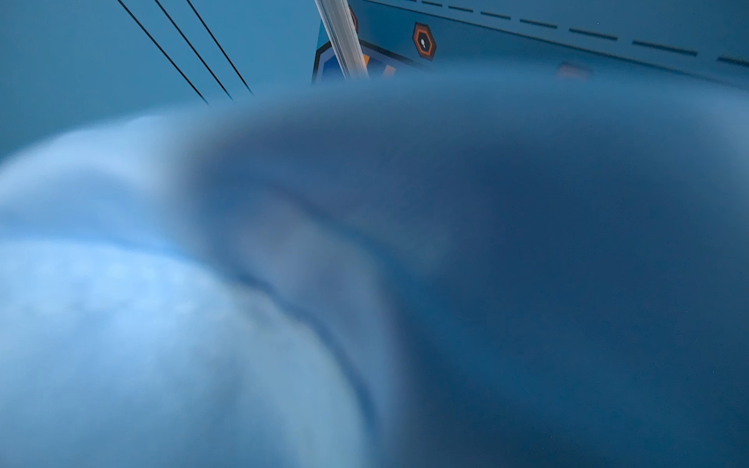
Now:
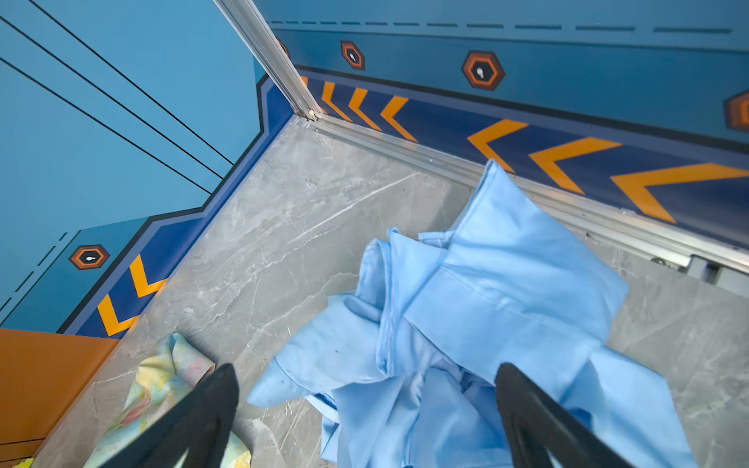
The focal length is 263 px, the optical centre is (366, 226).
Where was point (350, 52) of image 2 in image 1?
[422, 37]
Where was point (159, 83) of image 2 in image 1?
[223, 22]
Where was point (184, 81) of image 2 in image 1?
[247, 27]
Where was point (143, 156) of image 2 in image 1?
[191, 91]
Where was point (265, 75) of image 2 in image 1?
[327, 43]
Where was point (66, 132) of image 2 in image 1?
[125, 46]
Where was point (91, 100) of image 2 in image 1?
[155, 21]
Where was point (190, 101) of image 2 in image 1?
[248, 49]
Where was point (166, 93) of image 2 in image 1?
[228, 33]
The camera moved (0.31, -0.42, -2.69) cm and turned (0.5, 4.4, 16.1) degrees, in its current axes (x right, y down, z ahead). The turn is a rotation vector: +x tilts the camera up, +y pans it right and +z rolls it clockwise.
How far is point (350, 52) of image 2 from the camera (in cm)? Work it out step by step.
In image 1: (422, 37)
Lens distortion: small, but non-square pixels can throw off triangulation
Depth by eye ≈ 38.1 cm
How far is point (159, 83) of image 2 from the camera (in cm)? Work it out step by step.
In image 1: (223, 22)
Lens distortion: small, but non-square pixels can throw off triangulation
Depth by eye ≈ 42.3 cm
